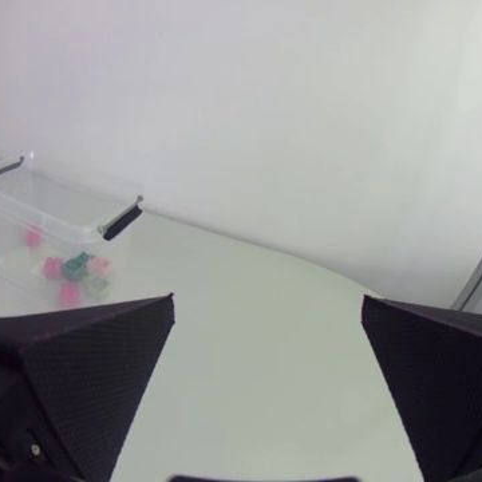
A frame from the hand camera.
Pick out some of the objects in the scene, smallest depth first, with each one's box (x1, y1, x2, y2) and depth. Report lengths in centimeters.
green plastic object: [62, 254, 86, 283], 37.1 cm
pink plastic object: [87, 257, 111, 278], 38.5 cm
pink plastic object: [43, 257, 63, 280], 39.1 cm
pink plastic object: [59, 283, 80, 308], 40.6 cm
green plastic object: [86, 277, 110, 301], 41.9 cm

